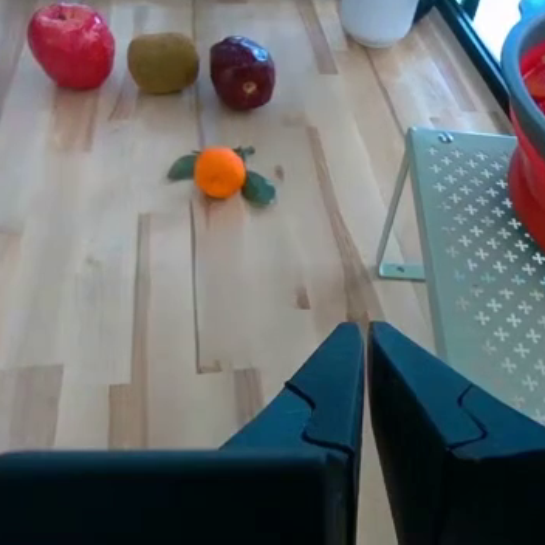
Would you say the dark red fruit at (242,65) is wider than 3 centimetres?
yes
